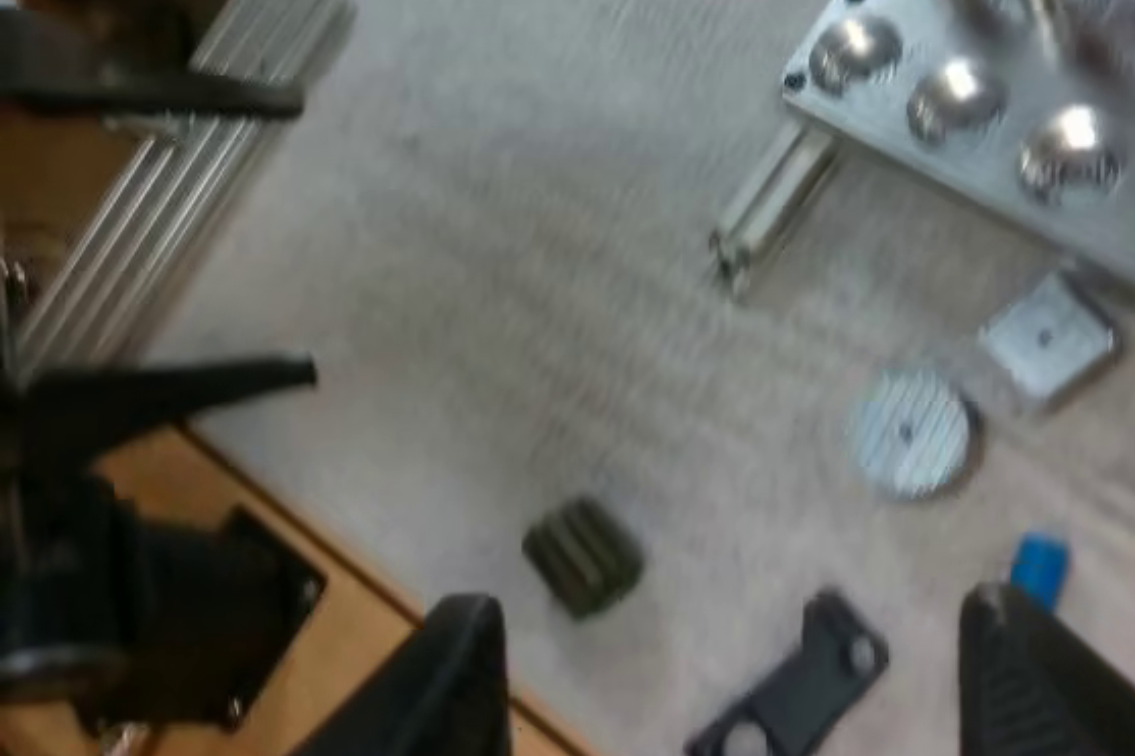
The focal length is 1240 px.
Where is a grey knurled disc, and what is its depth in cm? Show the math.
Location: (911, 430)
Opposite edges: (868, 478), (954, 392)
Span in the image = sqrt((954 - 868)^2 + (478 - 392)^2) = 122 px
True span: about 4.9 cm
Distance from the camera = focal length * true span / span in the image = 1240 * 4.9 / 122 = 49.8 cm
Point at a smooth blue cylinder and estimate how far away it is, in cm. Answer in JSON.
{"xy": [1040, 569], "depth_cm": 47.9}
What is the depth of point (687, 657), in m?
0.542
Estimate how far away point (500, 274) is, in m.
0.644
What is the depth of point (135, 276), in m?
0.735
